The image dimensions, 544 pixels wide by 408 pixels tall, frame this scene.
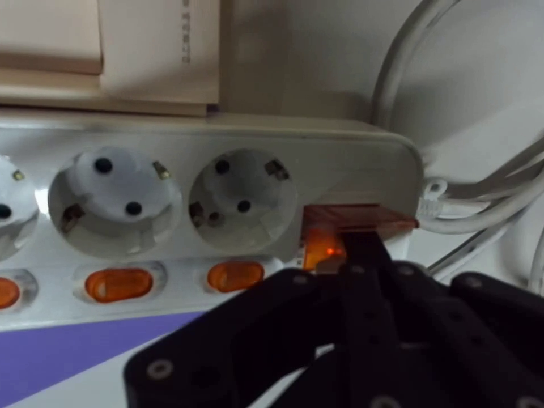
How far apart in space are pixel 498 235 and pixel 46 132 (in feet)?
0.769

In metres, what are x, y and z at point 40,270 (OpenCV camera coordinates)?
(-0.076, 0.022, 0.139)

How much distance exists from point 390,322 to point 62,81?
0.406 feet

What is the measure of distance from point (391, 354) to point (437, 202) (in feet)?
0.445

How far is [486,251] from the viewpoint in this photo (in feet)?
0.825

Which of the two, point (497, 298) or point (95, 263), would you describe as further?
point (95, 263)

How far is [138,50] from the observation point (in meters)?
0.133

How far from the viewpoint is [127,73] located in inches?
5.26

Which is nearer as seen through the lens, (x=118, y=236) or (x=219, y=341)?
(x=219, y=341)

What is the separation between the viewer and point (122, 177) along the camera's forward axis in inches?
5.90

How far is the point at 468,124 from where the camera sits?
21.5 centimetres

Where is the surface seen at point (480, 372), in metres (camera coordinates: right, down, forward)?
(0.039, 0.031, 0.076)

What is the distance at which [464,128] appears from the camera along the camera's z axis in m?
0.216

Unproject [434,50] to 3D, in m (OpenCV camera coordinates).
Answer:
(0.077, -0.072, 0.195)

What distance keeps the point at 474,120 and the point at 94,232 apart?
189 mm

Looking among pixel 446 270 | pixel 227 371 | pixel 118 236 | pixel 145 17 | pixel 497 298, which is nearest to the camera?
pixel 227 371

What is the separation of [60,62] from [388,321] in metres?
0.136

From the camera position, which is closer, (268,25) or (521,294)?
(521,294)

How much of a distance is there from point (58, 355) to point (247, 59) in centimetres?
15.8

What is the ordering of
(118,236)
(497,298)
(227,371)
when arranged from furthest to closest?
(118,236) > (497,298) > (227,371)

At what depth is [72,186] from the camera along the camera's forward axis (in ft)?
0.468

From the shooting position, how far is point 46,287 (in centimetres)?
14.2

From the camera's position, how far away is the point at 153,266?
5.93 inches
